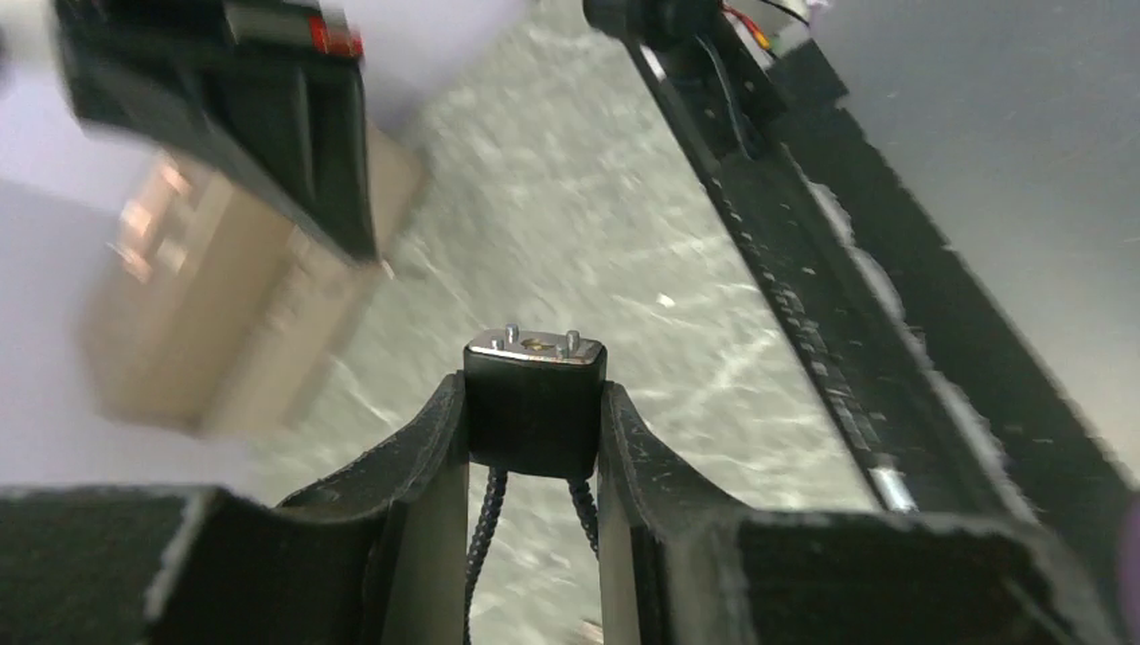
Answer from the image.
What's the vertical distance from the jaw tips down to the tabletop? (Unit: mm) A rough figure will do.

329 millimeters

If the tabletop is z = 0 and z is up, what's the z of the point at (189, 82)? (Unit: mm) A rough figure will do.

375 millimeters

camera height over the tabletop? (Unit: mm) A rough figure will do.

450 millimeters

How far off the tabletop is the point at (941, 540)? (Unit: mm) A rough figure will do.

410 millimeters

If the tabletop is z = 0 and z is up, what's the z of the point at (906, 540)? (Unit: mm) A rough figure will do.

409 millimeters

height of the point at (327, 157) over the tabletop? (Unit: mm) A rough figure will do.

322 millimeters

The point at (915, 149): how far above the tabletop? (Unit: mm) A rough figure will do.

0 millimeters

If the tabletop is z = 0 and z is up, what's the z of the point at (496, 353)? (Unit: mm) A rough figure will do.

351 millimeters

